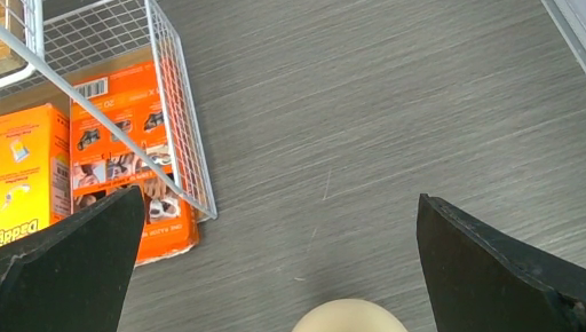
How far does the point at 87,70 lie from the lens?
496mm

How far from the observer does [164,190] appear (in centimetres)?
40.8

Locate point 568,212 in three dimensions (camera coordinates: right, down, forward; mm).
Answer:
(212, 36, 383)

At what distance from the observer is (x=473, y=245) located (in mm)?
106

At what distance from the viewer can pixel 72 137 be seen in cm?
43.9

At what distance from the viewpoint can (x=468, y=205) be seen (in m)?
0.397

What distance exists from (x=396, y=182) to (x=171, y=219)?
187 mm

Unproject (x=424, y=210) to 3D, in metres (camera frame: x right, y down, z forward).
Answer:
(0.038, 0.013, 0.145)

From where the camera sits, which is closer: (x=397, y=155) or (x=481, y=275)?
(x=481, y=275)

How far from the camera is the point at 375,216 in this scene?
1.335ft

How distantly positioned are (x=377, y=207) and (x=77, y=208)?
25.1cm

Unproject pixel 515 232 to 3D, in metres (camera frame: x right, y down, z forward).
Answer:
(0.172, 0.051, 0.384)

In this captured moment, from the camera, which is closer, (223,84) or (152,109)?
(152,109)

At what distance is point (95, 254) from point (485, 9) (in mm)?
436

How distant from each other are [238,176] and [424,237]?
309mm

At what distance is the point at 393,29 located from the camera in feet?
1.513

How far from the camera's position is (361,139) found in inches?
16.98

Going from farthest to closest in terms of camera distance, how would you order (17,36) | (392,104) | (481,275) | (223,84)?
(223,84)
(392,104)
(17,36)
(481,275)

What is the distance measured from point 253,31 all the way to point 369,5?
11.6 cm

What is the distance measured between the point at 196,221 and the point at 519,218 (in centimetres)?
25.8

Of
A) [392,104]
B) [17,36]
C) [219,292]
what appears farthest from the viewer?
[392,104]

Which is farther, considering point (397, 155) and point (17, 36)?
point (397, 155)

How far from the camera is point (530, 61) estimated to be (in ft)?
1.402
